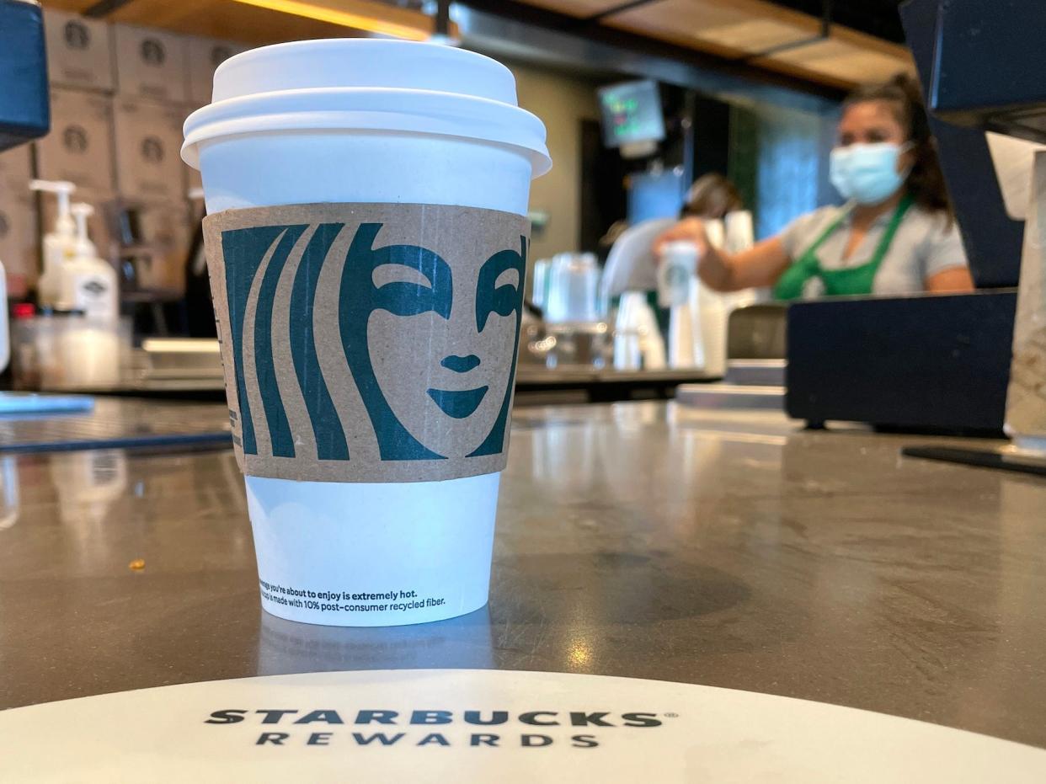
What width must the gripper clear to close on the paper coffee cup at pixel (366,316)?
Answer: I'd estimate 76 mm.
Please tell me how long the white plastic lid at pixel (367,95) is.
Answer: It's about 82 mm long.
Can I get the width of the cardboard cup sleeve at pixel (367,338)?
Answer: 76 mm wide.
At what distance from the camera does the white plastic lid at pixel (367,95) appear?
Answer: It's 322 mm away.
Give me a length estimate for the paper coffee cup at pixel (366,316).
Answer: Somewhere around 148 mm.
What's the spatial distance between the cardboard cup sleeve at pixel (367,338) and the paper coffee cup at pixel (366,316)?
Answer: The distance is about 6 mm.
